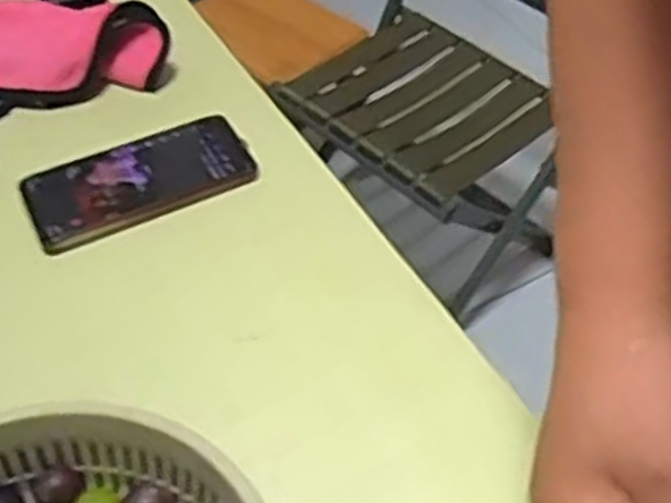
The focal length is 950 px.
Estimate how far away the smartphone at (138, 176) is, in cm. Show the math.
Edges: (31, 221), (244, 143)
Real span across the view ≈ 16.7 cm
Span in pixels = √((244 − 31)² + (221 − 143)²) = 227 px
Depth = focal length × real span ÷ span in pixels = 950 × 16.7 ÷ 227 = 69.9 cm
